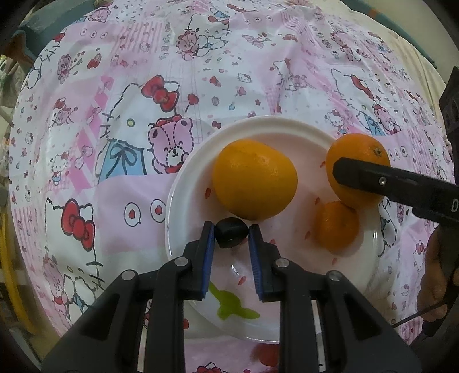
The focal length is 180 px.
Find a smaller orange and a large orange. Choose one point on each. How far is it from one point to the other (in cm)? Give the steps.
Smaller orange: pixel (337, 225), depth ~ 12.3 cm
Large orange: pixel (254, 179), depth ~ 10.9 cm
Difference in the image plane ~ 8.2 cm
Depth difference = 12.3 - 10.9 = 1.4 cm
Distance = sqrt(difference in the image plane**2 + depth difference**2) = sqrt(8.2**2 + 1.4**2) = 8.3 cm
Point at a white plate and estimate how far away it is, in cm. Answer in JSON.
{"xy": [305, 144], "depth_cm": 16.3}
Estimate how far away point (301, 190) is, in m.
0.16
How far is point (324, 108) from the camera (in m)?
0.19
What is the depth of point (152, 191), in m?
0.13
